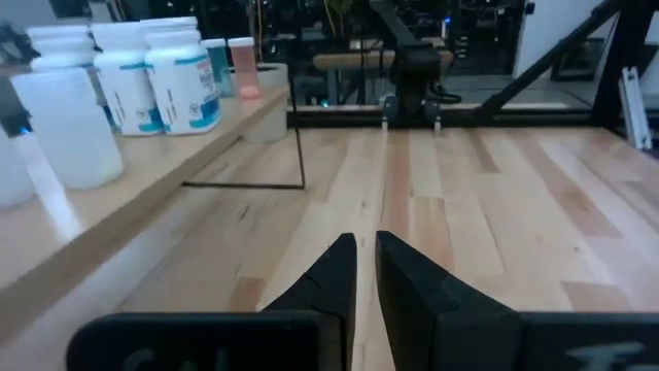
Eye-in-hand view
grip width for the white bottle at (119, 65): 3.6 cm
the white bottle at (119, 65) max extent: 8.2 cm
the white cap at (241, 41)-the white bottle at (119, 65) closer to camera: the white bottle
